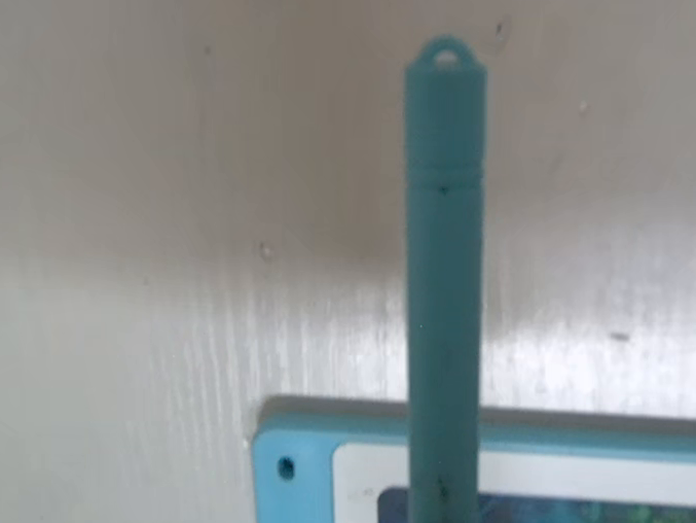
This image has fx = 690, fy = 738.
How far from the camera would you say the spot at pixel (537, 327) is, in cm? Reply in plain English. Somewhere near 12.3 cm.
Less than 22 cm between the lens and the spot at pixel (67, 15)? Yes
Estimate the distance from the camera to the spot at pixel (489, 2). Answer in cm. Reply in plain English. Somewhere near 10.3 cm.
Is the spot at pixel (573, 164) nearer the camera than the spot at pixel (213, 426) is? Yes
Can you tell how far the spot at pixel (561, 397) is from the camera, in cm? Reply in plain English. I'd say 12.7 cm.
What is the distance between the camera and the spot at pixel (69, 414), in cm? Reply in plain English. The camera is 15.0 cm from the spot at pixel (69, 414).
